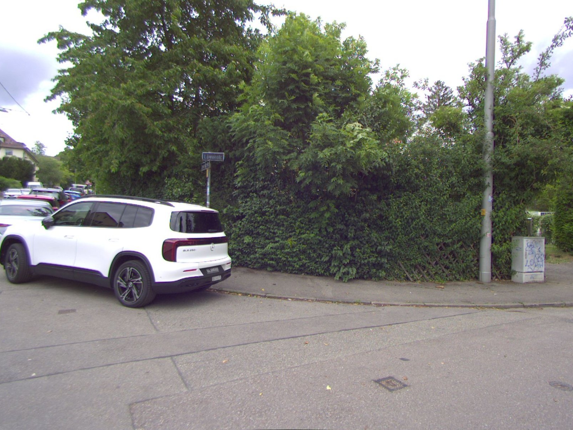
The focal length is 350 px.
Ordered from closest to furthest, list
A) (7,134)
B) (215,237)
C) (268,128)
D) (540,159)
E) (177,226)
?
(177,226) → (215,237) → (268,128) → (540,159) → (7,134)

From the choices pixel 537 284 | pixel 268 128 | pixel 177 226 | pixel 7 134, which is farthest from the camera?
pixel 7 134

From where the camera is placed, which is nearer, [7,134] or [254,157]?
[254,157]

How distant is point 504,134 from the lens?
863cm

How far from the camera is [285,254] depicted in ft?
28.0

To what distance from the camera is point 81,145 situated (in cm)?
1174

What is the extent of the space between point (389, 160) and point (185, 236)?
5.13 metres

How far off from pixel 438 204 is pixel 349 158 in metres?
2.69

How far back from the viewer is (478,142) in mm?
8680

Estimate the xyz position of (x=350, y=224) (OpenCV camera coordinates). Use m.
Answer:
(1.51, 0.21, 8.30)

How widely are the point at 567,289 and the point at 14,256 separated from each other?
1116cm

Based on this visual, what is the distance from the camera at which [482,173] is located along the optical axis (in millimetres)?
8393

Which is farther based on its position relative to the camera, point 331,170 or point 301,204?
point 301,204

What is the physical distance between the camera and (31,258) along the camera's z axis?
20.9 ft

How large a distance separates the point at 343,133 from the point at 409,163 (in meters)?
1.94

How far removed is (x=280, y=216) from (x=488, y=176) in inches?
204

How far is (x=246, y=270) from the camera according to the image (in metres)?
8.23

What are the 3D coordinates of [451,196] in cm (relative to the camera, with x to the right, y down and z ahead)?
(408, -44, 864)

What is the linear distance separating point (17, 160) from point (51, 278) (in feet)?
274

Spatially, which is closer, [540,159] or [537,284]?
[537,284]

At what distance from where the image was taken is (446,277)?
8393 millimetres

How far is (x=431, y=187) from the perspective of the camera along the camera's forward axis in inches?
328

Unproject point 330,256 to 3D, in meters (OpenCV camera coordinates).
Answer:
(1.04, 0.96, 8.34)
